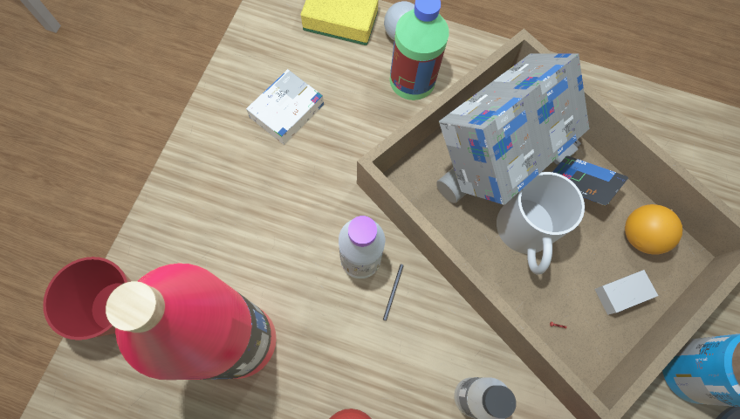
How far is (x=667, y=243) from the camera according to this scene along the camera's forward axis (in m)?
0.599

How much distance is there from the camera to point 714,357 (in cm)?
51.6

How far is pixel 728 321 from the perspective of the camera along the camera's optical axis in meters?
0.627

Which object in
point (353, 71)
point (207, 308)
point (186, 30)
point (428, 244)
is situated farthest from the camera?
point (186, 30)

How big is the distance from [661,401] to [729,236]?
0.717 feet

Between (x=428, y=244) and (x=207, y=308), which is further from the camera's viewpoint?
(x=428, y=244)

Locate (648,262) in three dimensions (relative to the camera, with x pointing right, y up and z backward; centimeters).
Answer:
(36.4, -6.9, -64.5)

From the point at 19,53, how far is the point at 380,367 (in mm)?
1609

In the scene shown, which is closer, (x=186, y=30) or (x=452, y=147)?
(x=452, y=147)

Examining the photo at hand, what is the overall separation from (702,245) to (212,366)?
24.74 inches

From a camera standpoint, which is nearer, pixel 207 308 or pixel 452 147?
pixel 207 308

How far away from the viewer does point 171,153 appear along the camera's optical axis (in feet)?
2.216

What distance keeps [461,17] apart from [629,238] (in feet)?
4.004

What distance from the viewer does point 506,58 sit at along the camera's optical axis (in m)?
0.675

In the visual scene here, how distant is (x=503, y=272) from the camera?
0.634 metres

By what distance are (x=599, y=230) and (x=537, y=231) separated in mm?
149

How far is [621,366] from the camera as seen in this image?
0.589 meters

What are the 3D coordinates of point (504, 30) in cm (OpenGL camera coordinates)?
(44.6, 59.0, -163.5)

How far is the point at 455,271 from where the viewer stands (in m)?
0.581

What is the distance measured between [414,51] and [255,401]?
0.461m

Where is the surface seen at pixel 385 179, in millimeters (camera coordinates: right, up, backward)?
(18, 36, -593)

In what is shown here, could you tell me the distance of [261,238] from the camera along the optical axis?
641 mm

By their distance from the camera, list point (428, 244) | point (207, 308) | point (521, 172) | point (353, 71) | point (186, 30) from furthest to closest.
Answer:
point (186, 30)
point (353, 71)
point (428, 244)
point (521, 172)
point (207, 308)
